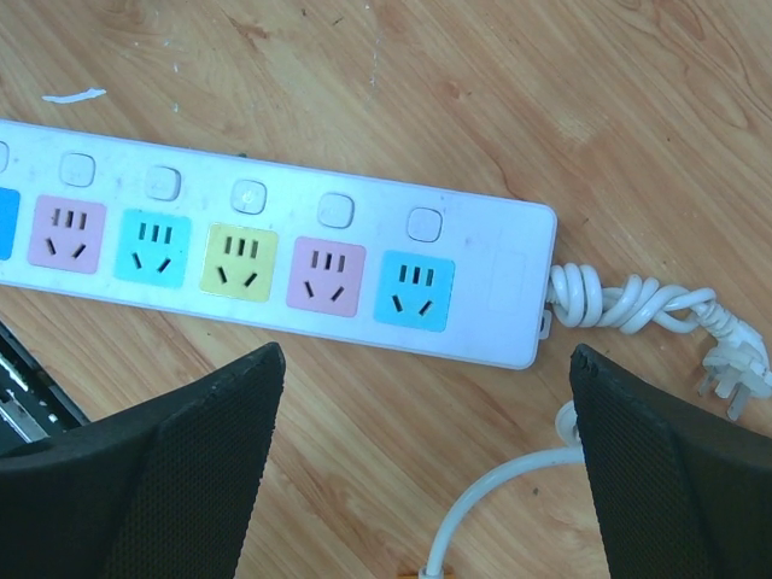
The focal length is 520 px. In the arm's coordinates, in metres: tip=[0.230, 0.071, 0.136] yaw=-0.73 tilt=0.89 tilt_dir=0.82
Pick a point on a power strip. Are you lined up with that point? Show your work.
Power strip: at (350, 258)
Where the gripper would land if it went straight down: (429, 334)
Offset right in the picture: about -0.037 m
Offset up in the picture: about 0.035 m
Picture right, in the arm's axes = (cos(yaw), sin(yaw)) = (cos(-0.73), sin(-0.73)) = (0.745, -0.667)
Picture up, in the arm's axes = (-sin(yaw), cos(yaw)) = (0.667, 0.745)
Move = offset right * picture right + offset up * picture up = -0.037 * (0.745, -0.667) + 0.035 * (0.667, 0.745) = (-0.004, 0.051) m
Target = tip + move = (0.230, 0.071) + (-0.004, 0.051) = (0.226, 0.122) m
Length of the move = sqrt((-0.004)^2 + 0.051^2) = 0.051 m
Lined up (within 0.02 m)? 0.051 >= 0.02, so no
